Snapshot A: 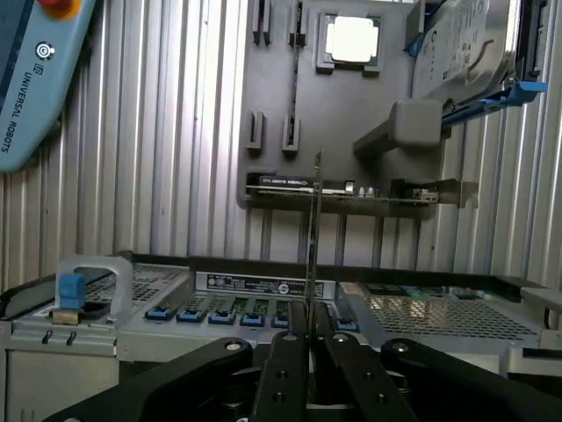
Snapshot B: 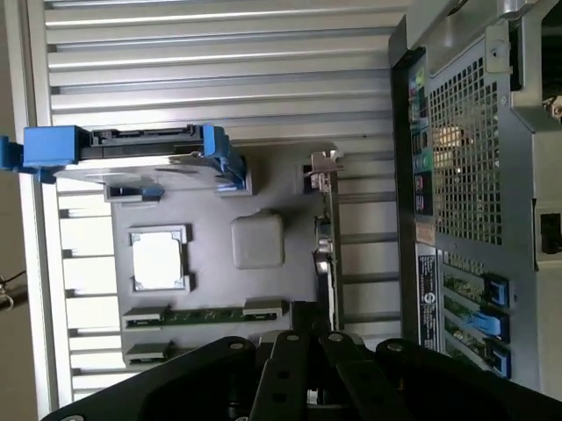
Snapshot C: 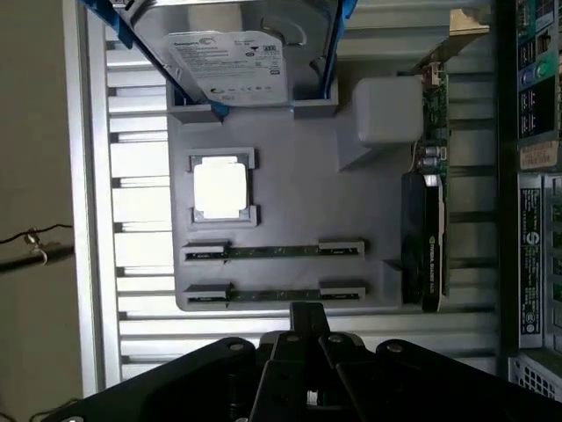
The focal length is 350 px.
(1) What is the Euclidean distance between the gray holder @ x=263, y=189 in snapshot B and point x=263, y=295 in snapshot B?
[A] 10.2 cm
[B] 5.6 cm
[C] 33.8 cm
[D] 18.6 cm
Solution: [A] 10.2 cm
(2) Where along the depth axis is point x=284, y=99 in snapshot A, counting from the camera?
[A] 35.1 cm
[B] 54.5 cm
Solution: [A] 35.1 cm
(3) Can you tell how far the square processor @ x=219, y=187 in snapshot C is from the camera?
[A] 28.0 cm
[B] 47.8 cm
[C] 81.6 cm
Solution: [A] 28.0 cm
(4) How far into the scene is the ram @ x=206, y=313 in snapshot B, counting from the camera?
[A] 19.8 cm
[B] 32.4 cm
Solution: [B] 32.4 cm
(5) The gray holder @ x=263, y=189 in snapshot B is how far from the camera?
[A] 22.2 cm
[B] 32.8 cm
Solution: [B] 32.8 cm
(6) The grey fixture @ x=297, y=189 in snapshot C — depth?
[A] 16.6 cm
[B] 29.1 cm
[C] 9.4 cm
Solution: [B] 29.1 cm
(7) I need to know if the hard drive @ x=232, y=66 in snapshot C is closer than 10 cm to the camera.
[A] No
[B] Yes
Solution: [A] No
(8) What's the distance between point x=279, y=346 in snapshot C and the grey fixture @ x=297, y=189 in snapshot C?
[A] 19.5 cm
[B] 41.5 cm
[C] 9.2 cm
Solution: [A] 19.5 cm
